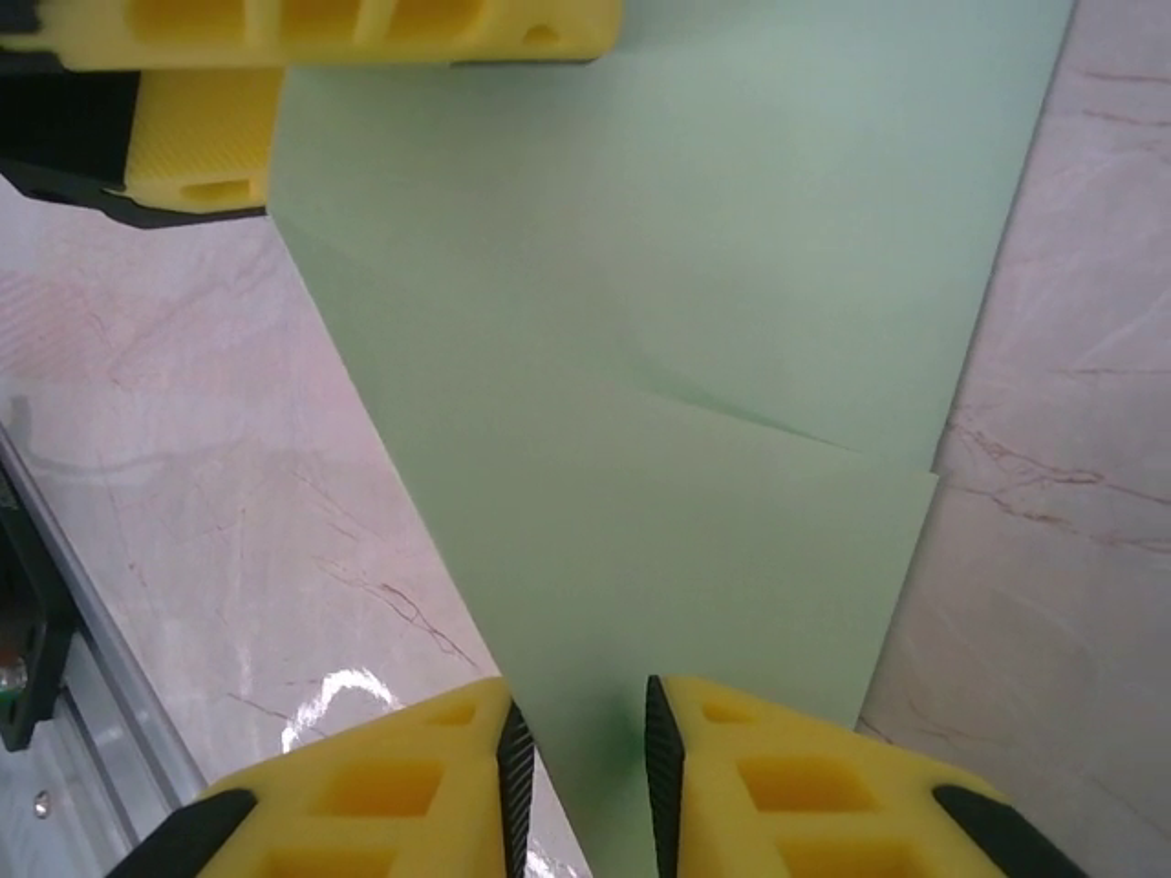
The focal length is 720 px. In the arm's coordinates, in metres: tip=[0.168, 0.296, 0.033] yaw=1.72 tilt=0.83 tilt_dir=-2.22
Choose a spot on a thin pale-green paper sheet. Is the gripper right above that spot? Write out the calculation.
Thin pale-green paper sheet: at (698, 242)
Where the gripper would land: (619, 701)
Offset right in the picture: about 0.010 m
Offset up in the picture: about 0.064 m
Picture right, in the arm's axes = (cos(yaw), sin(yaw)) = (cos(1.72), sin(1.72)) = (-0.149, 0.989)
Picture up, in the arm's axes = (-sin(yaw), cos(yaw)) = (-0.989, -0.149)
Move = offset right * picture right + offset up * picture up = 0.010 * (-0.149, 0.989) + 0.064 * (-0.989, -0.149) = (-0.065, 0.000) m
New position = tip + move = (0.168, 0.296) + (-0.065, 0.000) = (0.103, 0.296) m
Distance to move = sqrt((-0.065)^2 + 0.000^2) = 0.065 m
Lined up (within 0.02 m)? 0.065 >= 0.02, so no
